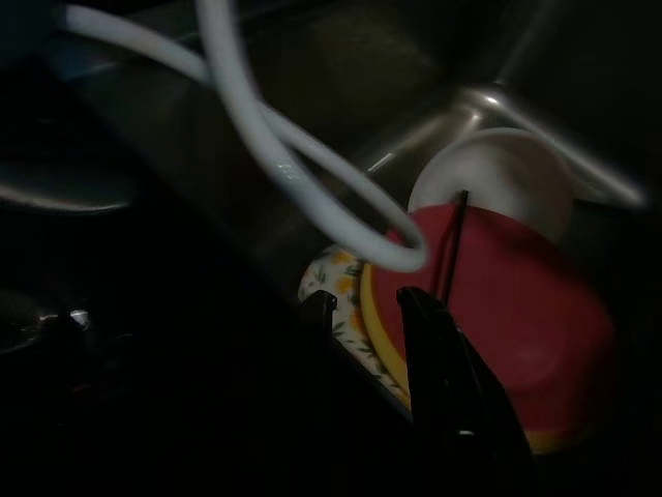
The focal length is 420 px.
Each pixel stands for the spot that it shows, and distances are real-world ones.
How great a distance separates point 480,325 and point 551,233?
0.134 meters

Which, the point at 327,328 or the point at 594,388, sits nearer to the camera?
the point at 327,328

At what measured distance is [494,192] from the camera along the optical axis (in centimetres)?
40.2

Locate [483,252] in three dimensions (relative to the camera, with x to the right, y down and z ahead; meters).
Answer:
(0.124, 0.006, 0.354)

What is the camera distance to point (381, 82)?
38.3cm

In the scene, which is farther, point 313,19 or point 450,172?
point 450,172

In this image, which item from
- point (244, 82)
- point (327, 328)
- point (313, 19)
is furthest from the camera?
point (313, 19)

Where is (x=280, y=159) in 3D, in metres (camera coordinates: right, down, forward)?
(-0.018, -0.029, 0.142)

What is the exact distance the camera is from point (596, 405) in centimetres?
28.0

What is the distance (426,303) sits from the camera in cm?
10.7

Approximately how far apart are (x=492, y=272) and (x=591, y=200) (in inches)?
7.79

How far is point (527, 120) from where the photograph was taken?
503 mm

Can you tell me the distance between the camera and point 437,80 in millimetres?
461

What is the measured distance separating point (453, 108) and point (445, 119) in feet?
0.073

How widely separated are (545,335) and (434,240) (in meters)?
0.110

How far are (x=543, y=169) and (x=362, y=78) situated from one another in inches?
7.19

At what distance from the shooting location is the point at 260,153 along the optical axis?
143mm

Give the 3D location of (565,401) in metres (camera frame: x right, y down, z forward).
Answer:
(0.154, 0.105, 0.283)

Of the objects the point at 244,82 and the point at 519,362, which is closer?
the point at 244,82

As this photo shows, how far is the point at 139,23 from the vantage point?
183 mm

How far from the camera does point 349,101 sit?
1.194 feet

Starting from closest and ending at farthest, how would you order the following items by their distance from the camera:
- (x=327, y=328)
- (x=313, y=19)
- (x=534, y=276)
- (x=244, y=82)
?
(x=327, y=328)
(x=244, y=82)
(x=313, y=19)
(x=534, y=276)

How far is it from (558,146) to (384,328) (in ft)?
1.116
